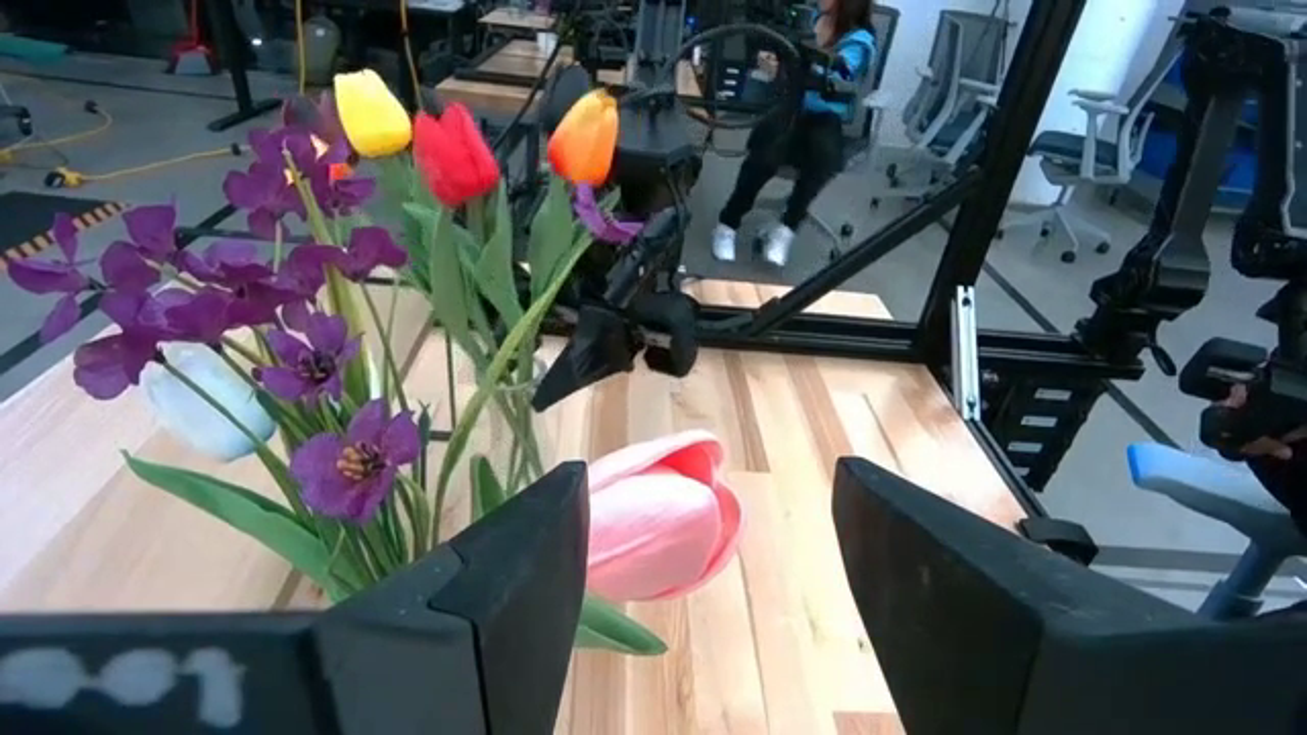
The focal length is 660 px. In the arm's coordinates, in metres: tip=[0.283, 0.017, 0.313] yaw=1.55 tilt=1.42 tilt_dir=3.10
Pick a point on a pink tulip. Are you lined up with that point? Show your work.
Pink tulip: at (654, 533)
Where the gripper would land if it went straight down: below the picture
Offset right in the picture ≈ -0.008 m
Offset up in the picture ≈ 0.020 m
Picture right, in the arm's axes = (cos(yaw), sin(yaw)) = (cos(1.55), sin(1.55)) = (0.021, 1.000)
Picture up, in the arm's axes = (-sin(yaw), cos(yaw)) = (-1.000, 0.021)
Move = offset right * picture right + offset up * picture up = -0.008 * (0.021, 1.000) + 0.020 * (-1.000, 0.021) = (-0.020, -0.008) m
Target = tip + move = (0.283, 0.017) + (-0.020, -0.008) = (0.263, 0.009) m
Length of the move = sqrt((-0.020)^2 + (-0.008)^2) = 0.022 m
Lined up (within 0.02 m)? 0.022 >= 0.02, so no
